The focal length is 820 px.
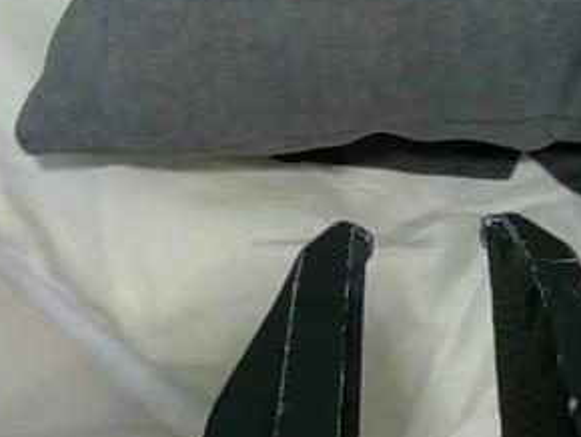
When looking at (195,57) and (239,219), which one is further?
(239,219)

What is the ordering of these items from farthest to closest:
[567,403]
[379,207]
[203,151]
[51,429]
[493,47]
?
[51,429] > [379,207] > [203,151] > [493,47] > [567,403]

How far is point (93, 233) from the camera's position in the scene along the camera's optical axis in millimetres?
259

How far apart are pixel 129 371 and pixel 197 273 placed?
50 millimetres

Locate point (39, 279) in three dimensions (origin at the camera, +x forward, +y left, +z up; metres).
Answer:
(0.278, 0.082, -0.019)

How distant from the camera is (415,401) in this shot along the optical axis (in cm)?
24.4

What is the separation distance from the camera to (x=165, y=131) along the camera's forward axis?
0.226 m

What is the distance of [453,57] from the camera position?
0.669ft

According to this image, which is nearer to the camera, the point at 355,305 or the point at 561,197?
the point at 355,305

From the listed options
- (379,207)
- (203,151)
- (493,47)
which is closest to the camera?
(493,47)

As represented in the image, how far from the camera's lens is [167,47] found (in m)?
0.216

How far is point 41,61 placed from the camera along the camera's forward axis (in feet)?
0.937

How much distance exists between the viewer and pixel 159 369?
26.3 centimetres

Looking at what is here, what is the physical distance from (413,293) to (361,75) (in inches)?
3.14

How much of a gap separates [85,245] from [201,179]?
4.1 centimetres

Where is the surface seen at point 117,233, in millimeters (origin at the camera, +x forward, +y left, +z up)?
(257, 52, -4)

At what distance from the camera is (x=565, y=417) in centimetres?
7.6

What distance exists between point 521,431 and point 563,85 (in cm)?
14.0

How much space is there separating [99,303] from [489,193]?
0.422ft

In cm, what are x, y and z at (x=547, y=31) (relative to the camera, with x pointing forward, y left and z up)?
(19.8, -6.5, 4.7)

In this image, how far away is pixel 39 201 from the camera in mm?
265

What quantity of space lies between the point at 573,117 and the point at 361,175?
77 mm

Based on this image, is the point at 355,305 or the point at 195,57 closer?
the point at 355,305
